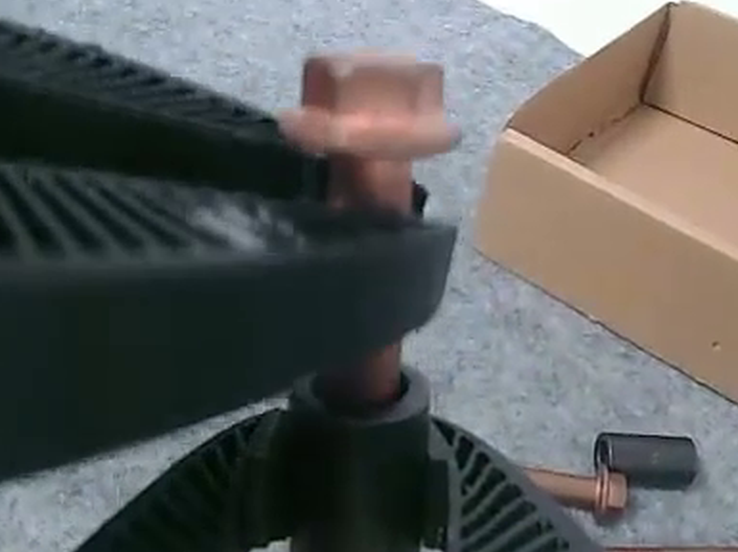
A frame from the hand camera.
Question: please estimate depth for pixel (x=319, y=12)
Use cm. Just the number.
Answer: 55.6

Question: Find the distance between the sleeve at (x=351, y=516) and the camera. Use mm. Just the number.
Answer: 117

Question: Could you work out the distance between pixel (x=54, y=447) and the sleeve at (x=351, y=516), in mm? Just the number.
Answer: 57

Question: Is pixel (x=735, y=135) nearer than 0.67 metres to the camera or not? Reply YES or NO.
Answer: YES

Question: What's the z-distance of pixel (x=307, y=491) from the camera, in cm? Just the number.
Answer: 11.7

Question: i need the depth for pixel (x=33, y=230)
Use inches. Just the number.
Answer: 2.8

